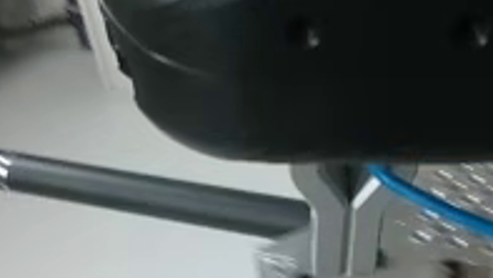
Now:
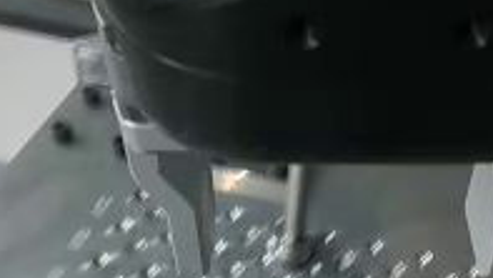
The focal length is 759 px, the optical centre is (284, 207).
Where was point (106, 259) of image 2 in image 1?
out of view
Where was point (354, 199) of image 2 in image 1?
out of view
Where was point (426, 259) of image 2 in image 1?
out of view
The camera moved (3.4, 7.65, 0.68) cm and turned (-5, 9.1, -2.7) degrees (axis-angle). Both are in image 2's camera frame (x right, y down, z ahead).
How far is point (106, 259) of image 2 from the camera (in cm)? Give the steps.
In image 1: out of view, so can't triangulate
Estimated depth ≈ 29.5 cm
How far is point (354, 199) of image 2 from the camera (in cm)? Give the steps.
In image 1: out of view, so can't triangulate
Estimated depth ≈ 32.6 cm
